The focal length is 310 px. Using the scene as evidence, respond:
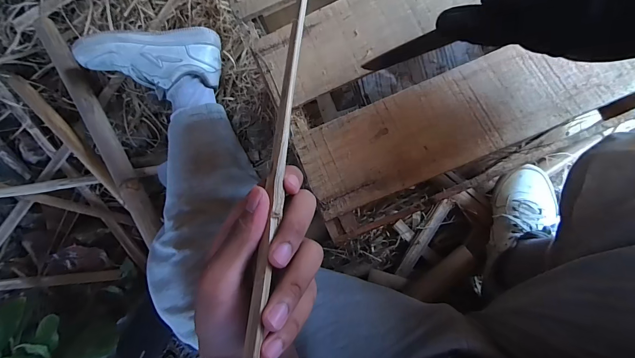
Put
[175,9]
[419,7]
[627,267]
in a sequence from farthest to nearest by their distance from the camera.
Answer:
[175,9] > [419,7] > [627,267]

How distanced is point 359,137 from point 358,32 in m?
0.115

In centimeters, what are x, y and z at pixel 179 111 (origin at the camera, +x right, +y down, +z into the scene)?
(-28.0, -13.7, 63.7)

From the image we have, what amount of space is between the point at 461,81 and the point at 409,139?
8.0 centimetres

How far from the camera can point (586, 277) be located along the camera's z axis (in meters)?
0.301

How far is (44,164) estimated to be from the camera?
0.741 m

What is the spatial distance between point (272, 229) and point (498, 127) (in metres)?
0.237

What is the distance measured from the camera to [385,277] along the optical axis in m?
0.612

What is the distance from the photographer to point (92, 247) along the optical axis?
2.266ft

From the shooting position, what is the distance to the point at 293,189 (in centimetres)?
20.8

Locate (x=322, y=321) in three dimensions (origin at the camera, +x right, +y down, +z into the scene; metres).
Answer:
(0.008, 0.208, 0.459)

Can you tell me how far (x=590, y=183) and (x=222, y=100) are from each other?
2.218 feet

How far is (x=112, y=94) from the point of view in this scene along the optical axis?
28.73 inches

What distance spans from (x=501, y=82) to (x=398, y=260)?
0.413 m

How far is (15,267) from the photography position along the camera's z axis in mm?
724

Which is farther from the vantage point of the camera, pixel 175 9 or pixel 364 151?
pixel 175 9

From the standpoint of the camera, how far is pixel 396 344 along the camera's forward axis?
0.438 meters

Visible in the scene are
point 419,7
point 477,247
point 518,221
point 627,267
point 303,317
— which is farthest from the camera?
point 477,247

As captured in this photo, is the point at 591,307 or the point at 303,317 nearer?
the point at 303,317

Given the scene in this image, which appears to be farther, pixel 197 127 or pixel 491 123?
pixel 197 127

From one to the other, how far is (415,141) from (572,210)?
25.2cm

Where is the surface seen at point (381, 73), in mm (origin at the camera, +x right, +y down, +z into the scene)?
(114, -188, 560)

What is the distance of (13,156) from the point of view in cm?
74.1
